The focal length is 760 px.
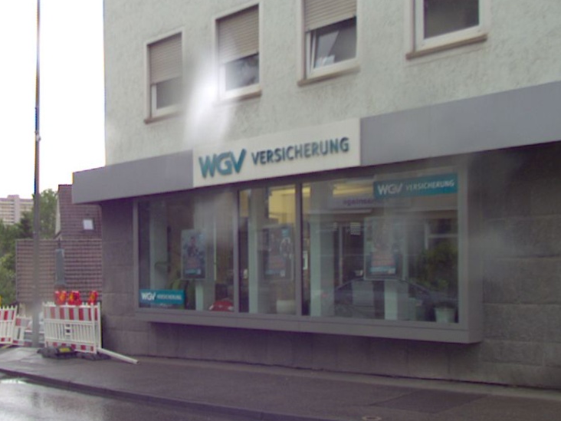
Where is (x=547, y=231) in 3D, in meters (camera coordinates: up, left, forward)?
(-0.27, -3.14, 10.21)

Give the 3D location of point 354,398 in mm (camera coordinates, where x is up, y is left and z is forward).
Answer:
(-2315, -902, 9951)

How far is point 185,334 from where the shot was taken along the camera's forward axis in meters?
14.1

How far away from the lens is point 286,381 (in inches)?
453

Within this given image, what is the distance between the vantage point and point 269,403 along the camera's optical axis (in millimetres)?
9817

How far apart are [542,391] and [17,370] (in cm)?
874

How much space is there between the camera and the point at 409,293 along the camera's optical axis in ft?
38.0

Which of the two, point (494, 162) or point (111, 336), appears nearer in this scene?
point (494, 162)

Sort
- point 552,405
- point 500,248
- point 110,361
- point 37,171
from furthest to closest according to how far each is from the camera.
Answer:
point 37,171 > point 110,361 > point 500,248 > point 552,405

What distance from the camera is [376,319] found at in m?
11.3

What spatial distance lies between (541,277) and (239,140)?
542cm

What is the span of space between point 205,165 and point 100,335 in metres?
4.20

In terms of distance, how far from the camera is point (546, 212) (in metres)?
10.2

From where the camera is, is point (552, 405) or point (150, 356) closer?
point (552, 405)

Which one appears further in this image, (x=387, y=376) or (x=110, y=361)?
(x=110, y=361)

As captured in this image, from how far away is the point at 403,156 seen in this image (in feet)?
35.4

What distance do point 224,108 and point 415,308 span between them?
4.74 m

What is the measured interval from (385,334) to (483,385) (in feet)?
4.52

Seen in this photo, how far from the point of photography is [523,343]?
33.6ft

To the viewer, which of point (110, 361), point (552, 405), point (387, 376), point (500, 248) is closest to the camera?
point (552, 405)

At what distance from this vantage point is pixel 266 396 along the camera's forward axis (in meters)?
10.3

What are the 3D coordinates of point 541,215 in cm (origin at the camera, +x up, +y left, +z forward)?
(-8, -308, 1024)

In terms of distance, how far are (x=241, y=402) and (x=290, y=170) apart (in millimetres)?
3644
